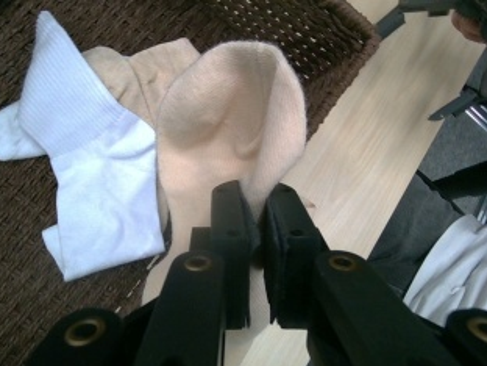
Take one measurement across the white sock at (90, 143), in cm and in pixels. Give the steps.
Real size ~ 18.1 cm
Edge pixels: (65, 32), (119, 263)
Size in pixels = sqrt((119 - 65)**2 + (263 - 32)**2) = 237 px
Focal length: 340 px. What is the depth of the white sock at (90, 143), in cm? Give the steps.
Distance from the camera = focal length * real size / size in pixels = 340 * 18.1 / 237 = 26.0 cm
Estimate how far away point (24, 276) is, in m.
0.268
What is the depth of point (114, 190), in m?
0.277
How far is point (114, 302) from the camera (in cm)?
28.4
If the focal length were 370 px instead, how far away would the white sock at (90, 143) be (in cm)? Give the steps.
Distance from the camera = focal length * real size / size in pixels = 370 * 18.1 / 237 = 28.3 cm
